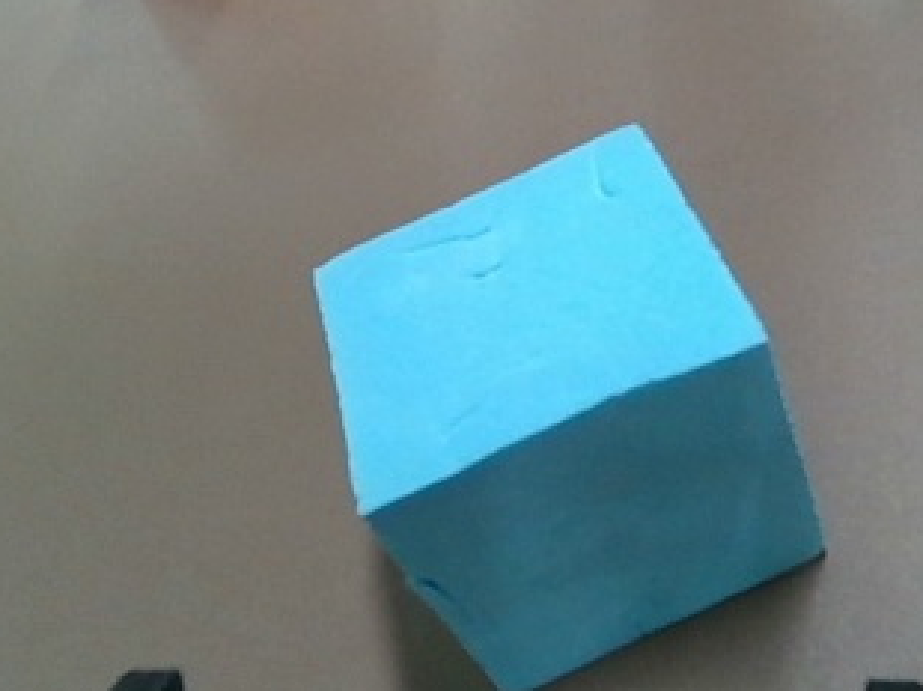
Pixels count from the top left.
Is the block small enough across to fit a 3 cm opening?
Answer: no
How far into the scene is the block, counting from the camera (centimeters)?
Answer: 16.7 cm
